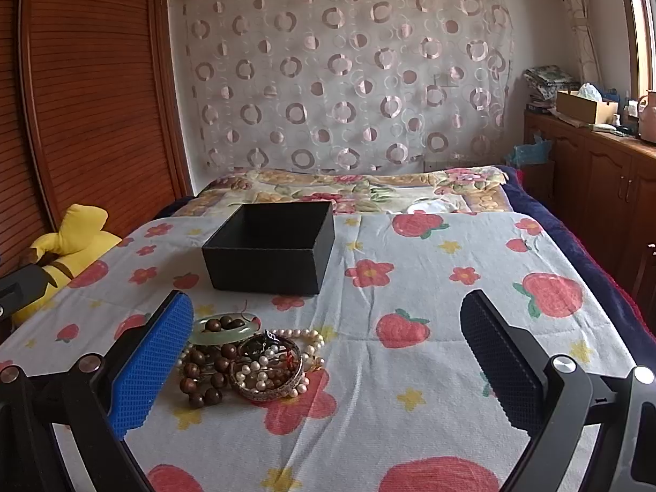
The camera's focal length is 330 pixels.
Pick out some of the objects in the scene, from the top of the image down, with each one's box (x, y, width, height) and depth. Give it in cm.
cardboard box: [556, 91, 62, 33], 128.9 cm
cardboard box: [519, 161, 36, 46], 162.5 cm
black open box: [202, 202, 132, 93], 32.5 cm
yellow plush toy: [12, 204, 109, 122], 64.4 cm
green jade bangle: [189, 312, 72, 34], 24.7 cm
round metal bangle: [228, 337, 77, 65], 21.5 cm

